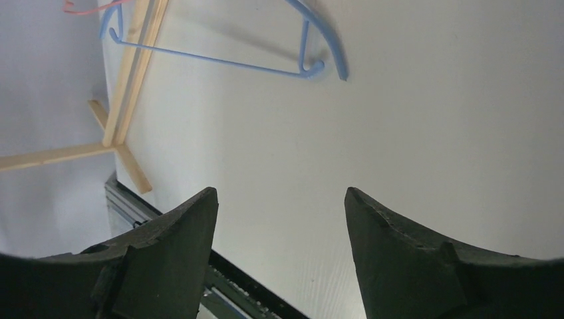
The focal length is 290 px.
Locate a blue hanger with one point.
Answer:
[219,60]

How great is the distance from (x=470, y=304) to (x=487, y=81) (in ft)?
0.779

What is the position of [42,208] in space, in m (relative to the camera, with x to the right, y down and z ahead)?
(-0.593, 0.119, 0.696)

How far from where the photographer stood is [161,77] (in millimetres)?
508

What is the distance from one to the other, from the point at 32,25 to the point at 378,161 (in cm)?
71.7

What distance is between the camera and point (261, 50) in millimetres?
362

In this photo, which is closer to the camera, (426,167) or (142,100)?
(426,167)

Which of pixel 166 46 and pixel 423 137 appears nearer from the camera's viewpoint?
pixel 423 137

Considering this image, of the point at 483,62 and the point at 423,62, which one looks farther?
the point at 423,62

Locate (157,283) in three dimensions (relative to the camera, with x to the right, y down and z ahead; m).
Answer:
(-0.034, 0.033, 0.077)

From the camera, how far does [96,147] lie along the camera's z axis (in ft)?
2.030

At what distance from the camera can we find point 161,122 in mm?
543

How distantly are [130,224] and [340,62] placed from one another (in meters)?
0.703

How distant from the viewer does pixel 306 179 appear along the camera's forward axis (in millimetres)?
367

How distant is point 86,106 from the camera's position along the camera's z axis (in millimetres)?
694

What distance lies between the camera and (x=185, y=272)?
3.87 inches

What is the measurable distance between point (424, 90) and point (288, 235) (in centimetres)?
26.0

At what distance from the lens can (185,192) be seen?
0.551 meters
